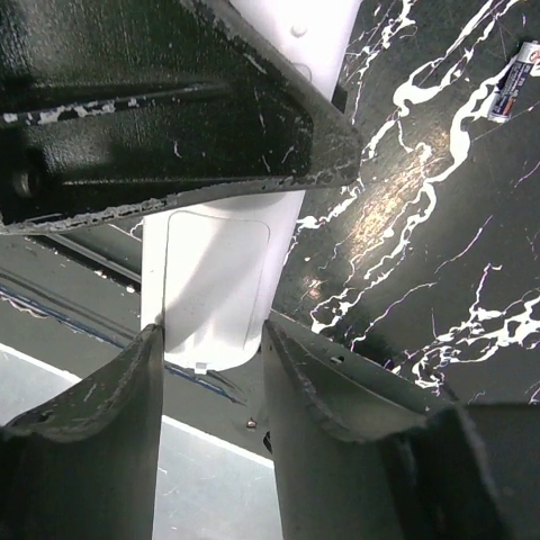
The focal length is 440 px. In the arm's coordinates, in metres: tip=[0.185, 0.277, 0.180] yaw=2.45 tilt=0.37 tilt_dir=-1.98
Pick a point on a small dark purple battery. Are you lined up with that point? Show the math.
Small dark purple battery: at (528, 56)
Spot straight below the gripper: (216, 332)
Offset right in the image ≈ 0.154 m
Offset up in the image ≈ 0.074 m
Image right, in the arm's axes = (cos(yaw), sin(yaw)) = (cos(2.45), sin(2.45)) = (-0.770, 0.638)
Image up, in the arm's axes = (-sin(yaw), cos(yaw)) = (-0.638, -0.770)
Move = offset right × image right + offset up × image up = 0.154 × (-0.770, 0.638) + 0.074 × (-0.638, -0.770) = (-0.166, 0.041) m
Target = tip + move = (0.185, 0.277) + (-0.166, 0.041) = (0.019, 0.318) m
Distance to move = √((-0.166)² + 0.041²) = 0.171 m
Lined up (within 0.02 m)? 0.171 ≥ 0.02, so no
